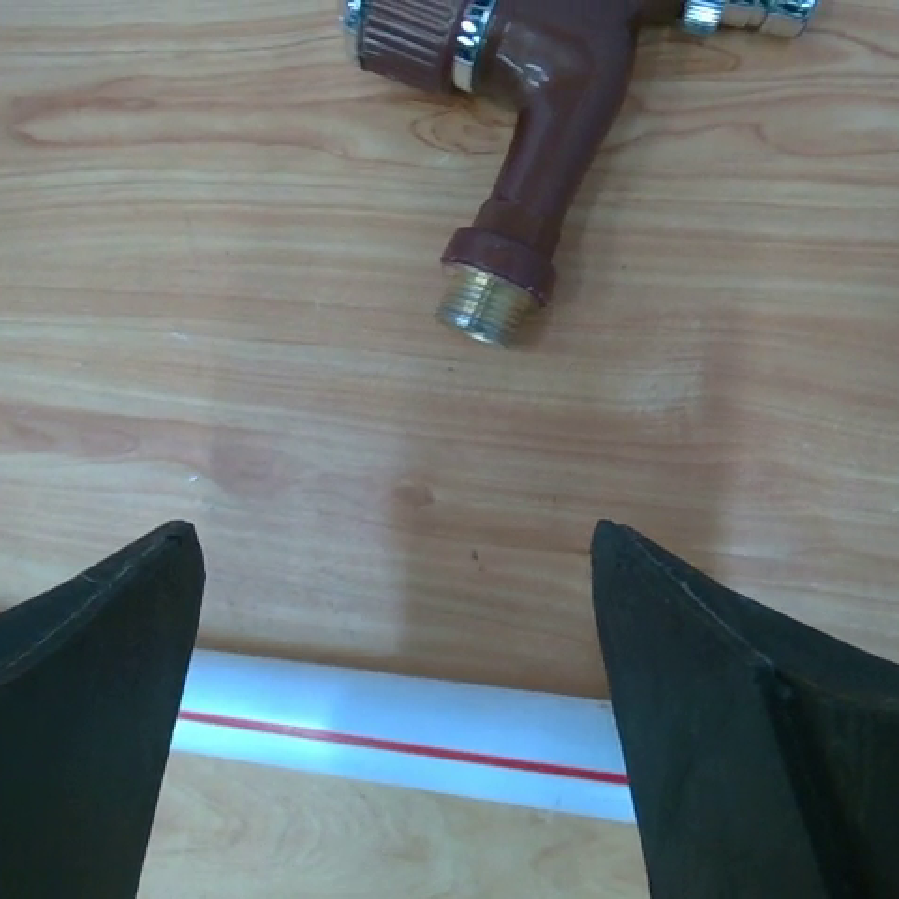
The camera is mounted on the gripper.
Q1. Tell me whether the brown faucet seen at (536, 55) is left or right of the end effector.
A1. right

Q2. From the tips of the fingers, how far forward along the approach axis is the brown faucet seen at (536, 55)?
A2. about 4in

